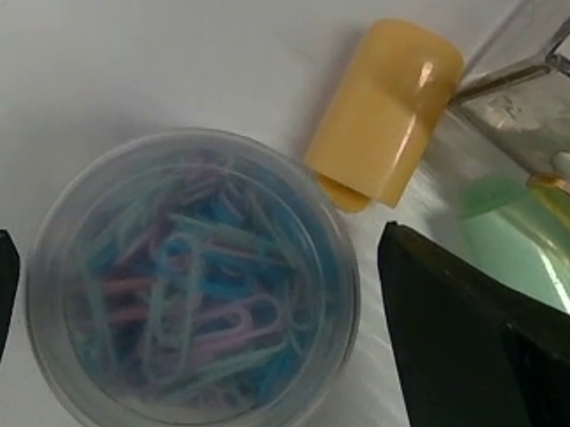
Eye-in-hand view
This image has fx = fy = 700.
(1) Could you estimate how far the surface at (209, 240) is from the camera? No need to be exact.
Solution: 0.13m
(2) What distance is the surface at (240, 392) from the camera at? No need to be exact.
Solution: 0.13m
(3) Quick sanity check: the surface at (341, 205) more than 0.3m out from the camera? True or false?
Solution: false
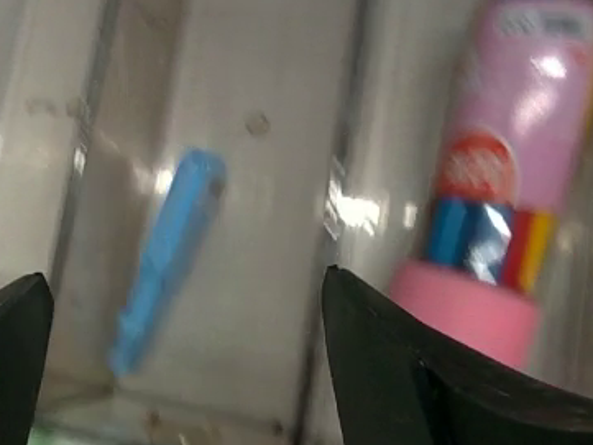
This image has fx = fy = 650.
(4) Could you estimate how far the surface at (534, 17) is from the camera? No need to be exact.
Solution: 0.20m
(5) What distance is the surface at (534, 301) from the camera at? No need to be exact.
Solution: 0.20m
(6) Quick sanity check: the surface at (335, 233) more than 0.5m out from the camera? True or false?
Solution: false
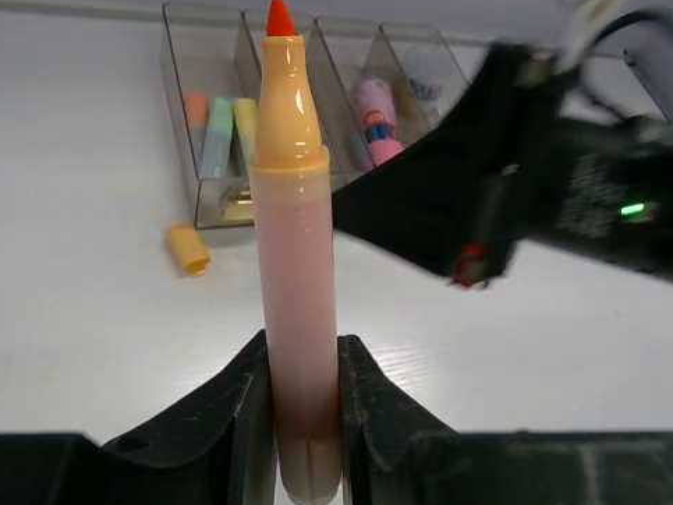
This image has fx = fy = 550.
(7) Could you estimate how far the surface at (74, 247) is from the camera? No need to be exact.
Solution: 0.42m
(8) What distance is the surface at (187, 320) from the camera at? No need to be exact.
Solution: 0.42m
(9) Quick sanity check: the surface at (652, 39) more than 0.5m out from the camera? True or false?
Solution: true
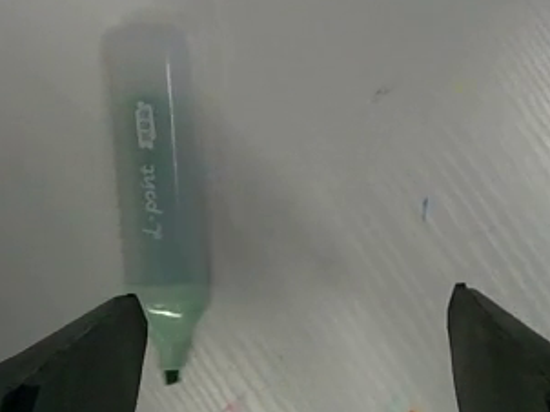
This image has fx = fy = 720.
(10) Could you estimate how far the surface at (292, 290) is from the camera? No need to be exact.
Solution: 0.22m
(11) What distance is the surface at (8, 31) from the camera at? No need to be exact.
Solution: 0.21m
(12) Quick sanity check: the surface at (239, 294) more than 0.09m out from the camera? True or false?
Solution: true
